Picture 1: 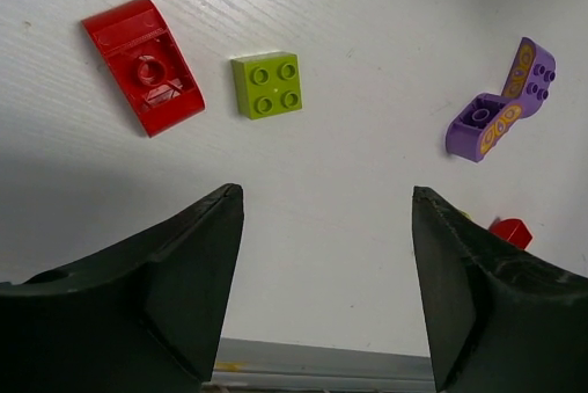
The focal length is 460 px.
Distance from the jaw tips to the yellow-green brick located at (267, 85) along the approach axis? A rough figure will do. About 10 cm.
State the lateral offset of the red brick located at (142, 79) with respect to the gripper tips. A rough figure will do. Left by 9 cm.
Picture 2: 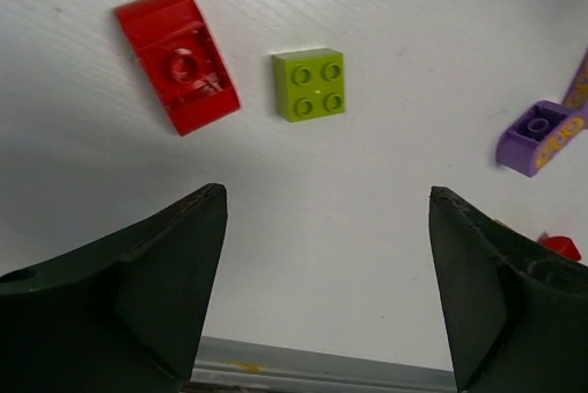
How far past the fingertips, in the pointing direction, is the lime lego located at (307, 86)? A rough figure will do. About 8 cm.
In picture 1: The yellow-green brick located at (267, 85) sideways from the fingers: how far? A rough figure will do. Left by 4 cm.
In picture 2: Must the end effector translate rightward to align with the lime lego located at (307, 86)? No.
